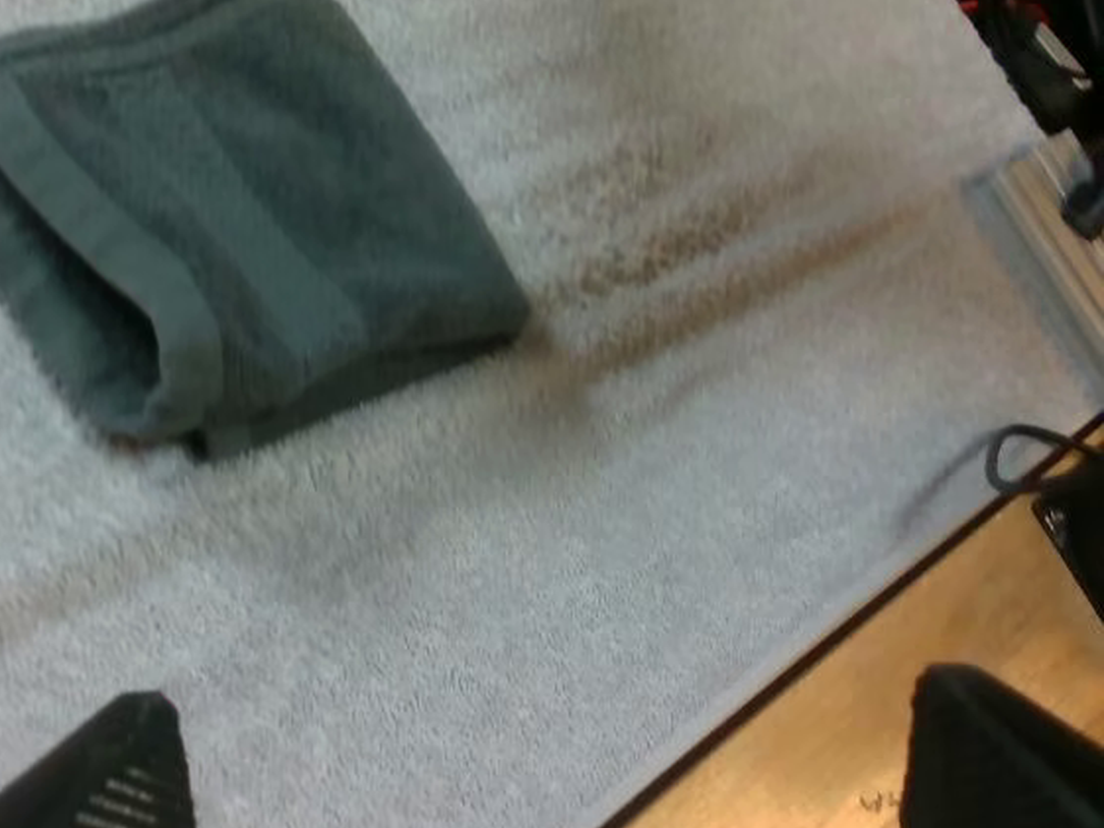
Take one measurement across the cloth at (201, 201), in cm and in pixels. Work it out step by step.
Real size ≈ 14.7 cm
Opposite edges: (104, 24), (319, 415)
Size in the image = √((319 − 104)² + (415 − 24)²) = 446 px
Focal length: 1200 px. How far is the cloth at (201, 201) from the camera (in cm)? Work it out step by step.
Distance = focal length × real size ÷ size in the image = 1200 × 14.7 ÷ 446 = 39.6 cm
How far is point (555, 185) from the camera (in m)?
0.472
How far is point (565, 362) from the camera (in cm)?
44.6
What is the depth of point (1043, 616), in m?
0.522
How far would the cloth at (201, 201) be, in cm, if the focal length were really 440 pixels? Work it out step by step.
Distance = focal length × real size ÷ size in the image = 440 × 14.7 ÷ 446 = 14.5 cm
